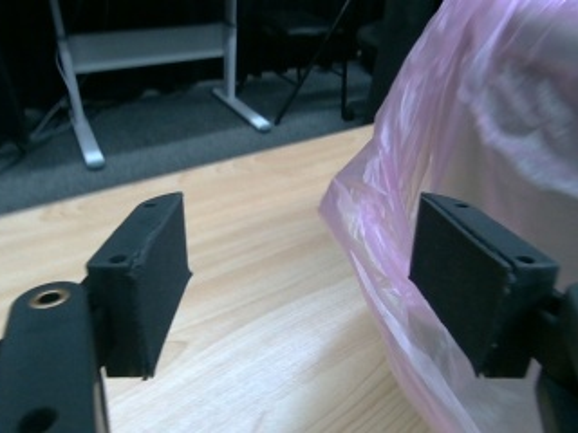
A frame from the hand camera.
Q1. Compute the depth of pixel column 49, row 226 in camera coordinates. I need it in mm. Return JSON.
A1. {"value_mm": 307}

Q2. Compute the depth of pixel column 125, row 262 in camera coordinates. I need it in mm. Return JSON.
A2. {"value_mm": 72}

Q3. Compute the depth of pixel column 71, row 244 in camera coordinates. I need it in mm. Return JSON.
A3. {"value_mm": 293}

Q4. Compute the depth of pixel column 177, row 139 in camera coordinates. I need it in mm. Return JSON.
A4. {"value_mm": 1732}

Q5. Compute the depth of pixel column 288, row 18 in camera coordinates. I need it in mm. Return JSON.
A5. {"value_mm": 1842}

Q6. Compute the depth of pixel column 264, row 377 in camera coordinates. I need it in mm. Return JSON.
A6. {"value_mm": 229}

